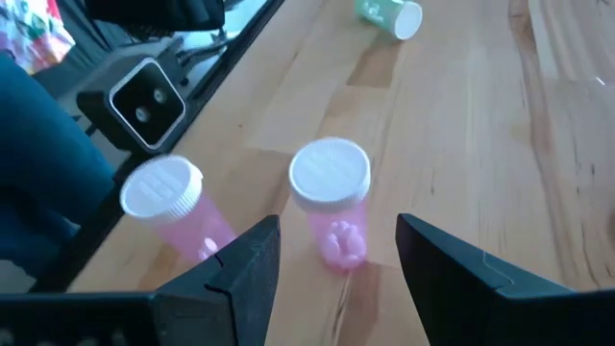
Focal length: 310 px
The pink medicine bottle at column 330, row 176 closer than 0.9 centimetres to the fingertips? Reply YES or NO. NO
